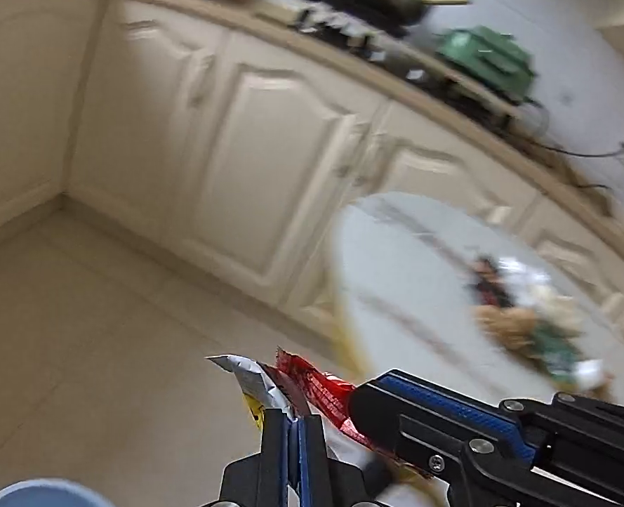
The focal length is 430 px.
### depth from camera for point [501, 213]
3.6 feet

### I need to know if point [469, 303] is closer than 2.9 feet to the camera.
yes

### What's the camera depth reading for point [147, 209]?
4.7 feet

